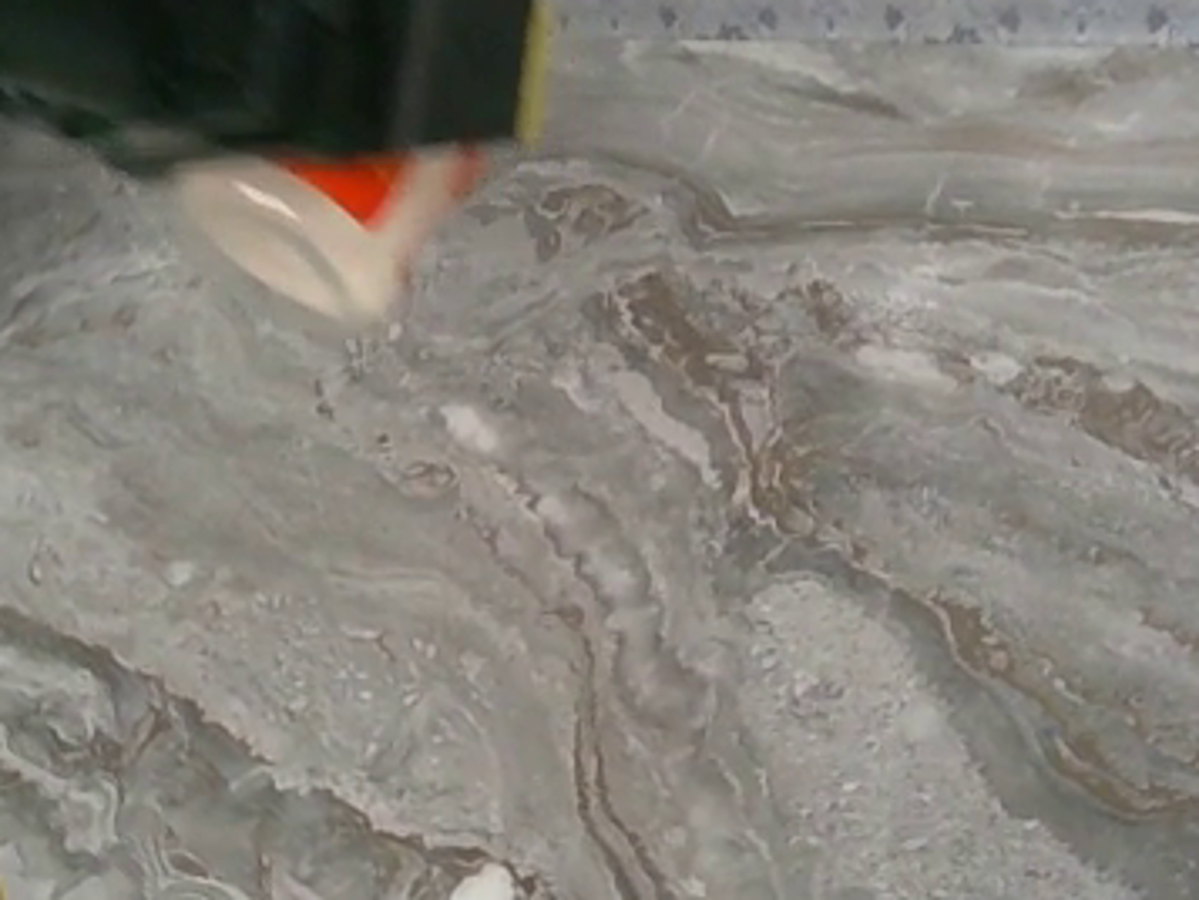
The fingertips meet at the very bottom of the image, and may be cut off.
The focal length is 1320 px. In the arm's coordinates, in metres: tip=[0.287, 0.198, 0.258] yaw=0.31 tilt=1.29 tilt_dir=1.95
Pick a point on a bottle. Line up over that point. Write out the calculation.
Bottle: at (330, 233)
Going straight down, the gripper lands: below the picture
Offset right in the picture ≈ -0.083 m
Offset up in the picture ≈ 0.188 m
Picture right, in the arm's axes = (cos(yaw), sin(yaw)) = (cos(0.31), sin(0.31)) = (0.952, 0.305)
Picture up, in the arm's axes = (-sin(yaw), cos(yaw)) = (-0.305, 0.952)
Move = offset right * picture right + offset up * picture up = -0.083 * (0.952, 0.305) + 0.188 * (-0.305, 0.952) = (-0.136, 0.154) m
Target = tip + move = (0.287, 0.198) + (-0.136, 0.154) = (0.151, 0.352) m
Length of the move = sqrt((-0.136)^2 + 0.154^2) = 0.205 m
Already lined up (within 0.02 m)? 0.205 >= 0.02, so no
